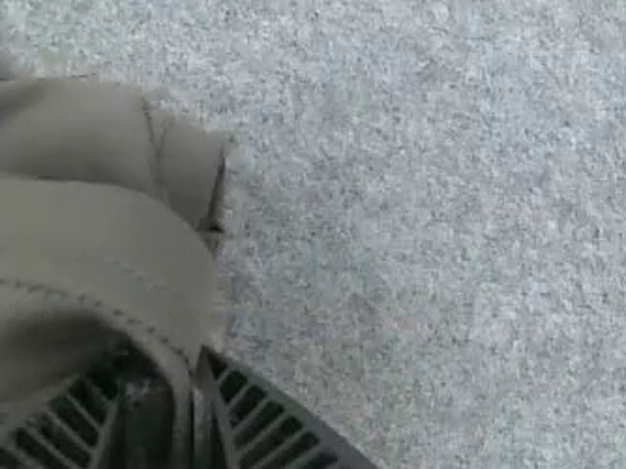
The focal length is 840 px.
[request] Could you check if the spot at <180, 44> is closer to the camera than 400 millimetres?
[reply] yes
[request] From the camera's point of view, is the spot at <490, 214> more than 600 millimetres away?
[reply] no
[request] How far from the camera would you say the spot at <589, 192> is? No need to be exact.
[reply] 336 millimetres
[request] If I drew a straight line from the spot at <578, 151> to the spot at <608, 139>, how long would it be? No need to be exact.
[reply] 16 millimetres
